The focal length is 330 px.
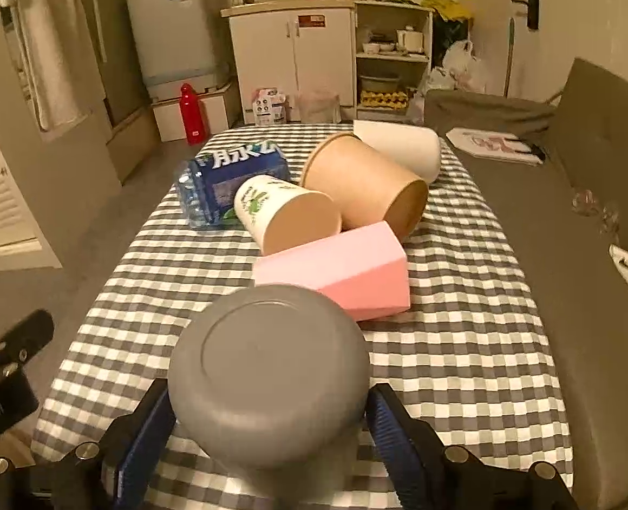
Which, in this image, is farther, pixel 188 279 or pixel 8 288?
pixel 8 288

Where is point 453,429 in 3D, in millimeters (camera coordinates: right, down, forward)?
(89, 103, 173)

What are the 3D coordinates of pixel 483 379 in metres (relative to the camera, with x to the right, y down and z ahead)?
(0.119, 0.080, 0.197)

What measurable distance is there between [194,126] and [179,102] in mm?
183

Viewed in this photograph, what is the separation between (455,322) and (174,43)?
6.614ft

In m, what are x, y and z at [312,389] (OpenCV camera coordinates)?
(0.000, 0.038, 0.090)

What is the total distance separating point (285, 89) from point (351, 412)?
2070 mm

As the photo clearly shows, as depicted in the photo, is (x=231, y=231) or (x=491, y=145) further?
(x=491, y=145)

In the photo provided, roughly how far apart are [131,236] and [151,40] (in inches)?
49.32

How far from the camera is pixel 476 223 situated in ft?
1.083

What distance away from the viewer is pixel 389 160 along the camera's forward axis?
275 mm

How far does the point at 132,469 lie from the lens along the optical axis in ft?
0.200

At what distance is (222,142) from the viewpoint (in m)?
0.513

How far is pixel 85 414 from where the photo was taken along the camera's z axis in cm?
17.3

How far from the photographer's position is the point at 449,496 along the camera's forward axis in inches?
2.33

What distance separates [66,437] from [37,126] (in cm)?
126.3

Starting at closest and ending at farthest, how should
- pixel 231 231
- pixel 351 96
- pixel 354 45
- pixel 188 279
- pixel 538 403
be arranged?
pixel 538 403 → pixel 188 279 → pixel 231 231 → pixel 354 45 → pixel 351 96

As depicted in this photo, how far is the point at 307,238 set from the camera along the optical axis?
26.5 cm

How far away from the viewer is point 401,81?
1.960 metres

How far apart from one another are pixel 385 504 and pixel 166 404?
0.130 m

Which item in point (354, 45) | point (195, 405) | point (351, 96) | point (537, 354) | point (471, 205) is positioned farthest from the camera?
point (351, 96)

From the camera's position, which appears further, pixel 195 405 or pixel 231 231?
pixel 231 231

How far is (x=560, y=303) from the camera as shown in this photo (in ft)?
1.692
